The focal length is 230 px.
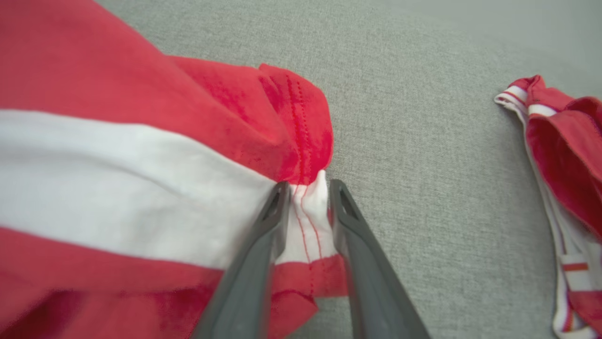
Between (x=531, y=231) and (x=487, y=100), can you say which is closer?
(x=531, y=231)

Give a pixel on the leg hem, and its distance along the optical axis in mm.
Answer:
[308, 221], 97 mm

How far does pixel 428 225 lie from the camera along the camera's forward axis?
0.373 feet

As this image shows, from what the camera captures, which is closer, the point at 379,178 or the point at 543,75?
the point at 379,178

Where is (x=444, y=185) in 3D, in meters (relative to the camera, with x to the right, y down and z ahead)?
(0.078, 0.010, 0.126)

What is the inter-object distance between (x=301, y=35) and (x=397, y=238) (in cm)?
15.3

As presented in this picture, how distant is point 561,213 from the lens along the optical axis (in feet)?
0.393

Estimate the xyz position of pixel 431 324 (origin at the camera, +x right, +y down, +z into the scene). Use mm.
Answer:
(54, 65, 94)

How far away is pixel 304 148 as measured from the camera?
109 millimetres

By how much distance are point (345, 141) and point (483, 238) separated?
0.086 metres

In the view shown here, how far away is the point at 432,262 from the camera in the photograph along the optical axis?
0.106m

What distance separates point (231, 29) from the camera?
0.162m

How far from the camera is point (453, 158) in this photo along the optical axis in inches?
5.35

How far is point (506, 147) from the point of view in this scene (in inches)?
5.85

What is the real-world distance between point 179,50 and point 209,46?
1.8 centimetres

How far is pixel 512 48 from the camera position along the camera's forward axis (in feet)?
0.769

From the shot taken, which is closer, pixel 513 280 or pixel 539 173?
pixel 513 280

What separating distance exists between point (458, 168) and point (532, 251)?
55 millimetres
